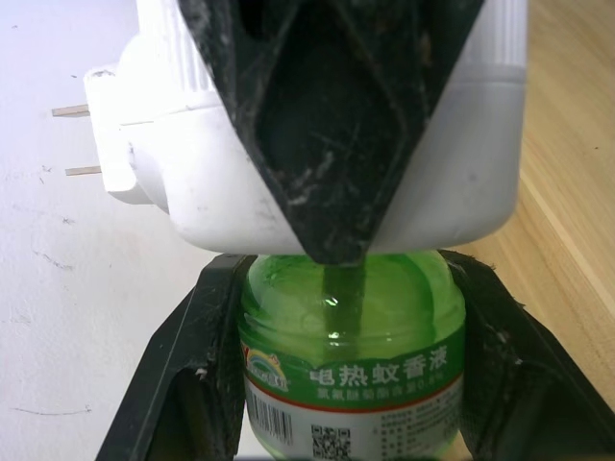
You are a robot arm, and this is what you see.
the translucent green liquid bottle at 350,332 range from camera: 5.8 centimetres
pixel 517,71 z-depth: 5.2 centimetres
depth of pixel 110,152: 6.5 centimetres
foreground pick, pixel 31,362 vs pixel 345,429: pixel 345,429
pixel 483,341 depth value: 6.3 centimetres
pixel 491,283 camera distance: 7.1 centimetres
